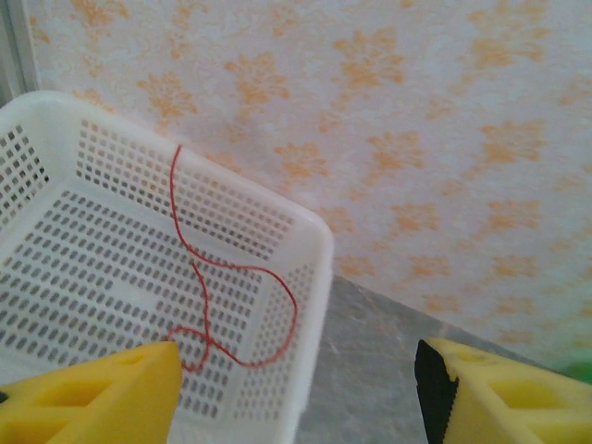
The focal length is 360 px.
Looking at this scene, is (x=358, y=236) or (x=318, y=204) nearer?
(x=318, y=204)

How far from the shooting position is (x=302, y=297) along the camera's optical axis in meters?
0.38

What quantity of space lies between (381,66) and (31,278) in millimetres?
381

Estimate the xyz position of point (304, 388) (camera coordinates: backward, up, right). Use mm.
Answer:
(-313, -143, 11)

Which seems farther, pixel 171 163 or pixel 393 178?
pixel 171 163

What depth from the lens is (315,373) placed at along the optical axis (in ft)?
1.42

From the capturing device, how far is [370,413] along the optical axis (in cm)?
43.6

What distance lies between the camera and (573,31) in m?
0.24

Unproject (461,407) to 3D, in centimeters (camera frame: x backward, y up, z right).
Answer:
(-6.8, -3.5, 3.2)

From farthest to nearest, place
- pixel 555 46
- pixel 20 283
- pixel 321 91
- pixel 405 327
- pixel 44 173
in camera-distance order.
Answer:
pixel 405 327, pixel 44 173, pixel 20 283, pixel 321 91, pixel 555 46

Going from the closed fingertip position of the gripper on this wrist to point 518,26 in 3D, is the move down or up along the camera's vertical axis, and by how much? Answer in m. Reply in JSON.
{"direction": "up", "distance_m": 0.165}

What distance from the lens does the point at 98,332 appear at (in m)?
0.36

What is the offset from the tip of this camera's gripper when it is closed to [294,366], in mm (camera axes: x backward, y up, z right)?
(-231, -94, 2)

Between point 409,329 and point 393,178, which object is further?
point 409,329

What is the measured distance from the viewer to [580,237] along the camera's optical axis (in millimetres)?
372

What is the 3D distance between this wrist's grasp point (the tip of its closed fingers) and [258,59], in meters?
0.27

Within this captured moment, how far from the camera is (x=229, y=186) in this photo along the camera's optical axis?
0.40 m

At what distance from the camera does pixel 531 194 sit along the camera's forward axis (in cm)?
34.4

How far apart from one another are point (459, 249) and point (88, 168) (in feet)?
1.45

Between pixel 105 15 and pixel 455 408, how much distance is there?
0.36 meters

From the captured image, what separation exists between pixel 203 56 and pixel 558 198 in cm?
34.8

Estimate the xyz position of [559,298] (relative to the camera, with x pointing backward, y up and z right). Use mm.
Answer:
(-458, -96, 340)

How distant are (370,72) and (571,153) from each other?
0.18 meters

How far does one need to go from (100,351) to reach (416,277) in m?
0.38

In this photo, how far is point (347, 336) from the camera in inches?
18.76

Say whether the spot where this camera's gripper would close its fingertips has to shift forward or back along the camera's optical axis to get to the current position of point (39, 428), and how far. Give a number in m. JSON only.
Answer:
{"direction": "back", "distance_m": 0.033}

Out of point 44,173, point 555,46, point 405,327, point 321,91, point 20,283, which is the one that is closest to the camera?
point 555,46
